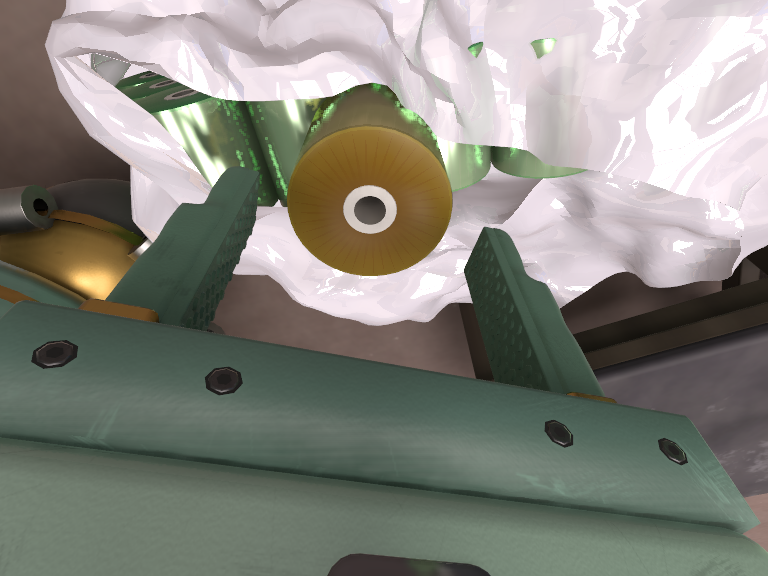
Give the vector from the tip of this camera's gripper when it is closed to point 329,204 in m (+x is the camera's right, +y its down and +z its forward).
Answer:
(-0.015, -0.008, 0.003)

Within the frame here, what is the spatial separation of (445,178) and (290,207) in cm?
5.6

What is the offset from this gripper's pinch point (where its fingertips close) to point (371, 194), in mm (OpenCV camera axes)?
(0, -11, 1)

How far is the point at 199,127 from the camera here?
202 millimetres

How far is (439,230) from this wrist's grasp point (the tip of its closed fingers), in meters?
0.028

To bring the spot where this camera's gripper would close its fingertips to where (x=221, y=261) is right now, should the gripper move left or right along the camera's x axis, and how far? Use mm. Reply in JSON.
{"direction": "left", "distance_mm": 34}

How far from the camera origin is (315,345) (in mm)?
515

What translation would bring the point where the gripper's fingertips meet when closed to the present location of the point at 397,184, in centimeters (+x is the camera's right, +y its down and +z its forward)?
(1.0, -1.4, -0.1)

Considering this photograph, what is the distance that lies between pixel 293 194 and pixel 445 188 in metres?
0.053

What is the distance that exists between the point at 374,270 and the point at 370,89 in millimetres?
73

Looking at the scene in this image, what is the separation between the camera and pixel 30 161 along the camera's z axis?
0.373 metres

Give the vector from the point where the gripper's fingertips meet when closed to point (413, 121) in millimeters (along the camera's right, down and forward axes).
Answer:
(16, -38, 5)

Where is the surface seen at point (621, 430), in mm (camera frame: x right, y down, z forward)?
(39, 23, 71)

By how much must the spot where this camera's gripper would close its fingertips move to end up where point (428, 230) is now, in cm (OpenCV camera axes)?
(2.1, 0.1, 1.0)

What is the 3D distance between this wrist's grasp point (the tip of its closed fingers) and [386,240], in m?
0.015

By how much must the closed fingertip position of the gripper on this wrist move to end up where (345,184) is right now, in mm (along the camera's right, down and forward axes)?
(-8, -14, -1)

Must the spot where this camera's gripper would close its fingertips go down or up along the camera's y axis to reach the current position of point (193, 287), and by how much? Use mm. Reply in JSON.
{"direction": "down", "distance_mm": 22}

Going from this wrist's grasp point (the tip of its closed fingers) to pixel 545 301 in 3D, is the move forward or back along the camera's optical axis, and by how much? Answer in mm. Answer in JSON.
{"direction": "back", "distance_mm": 30}

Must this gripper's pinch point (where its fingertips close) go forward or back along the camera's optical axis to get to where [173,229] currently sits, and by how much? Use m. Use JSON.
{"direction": "back", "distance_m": 0.049}

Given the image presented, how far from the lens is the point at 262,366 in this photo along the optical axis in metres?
0.062
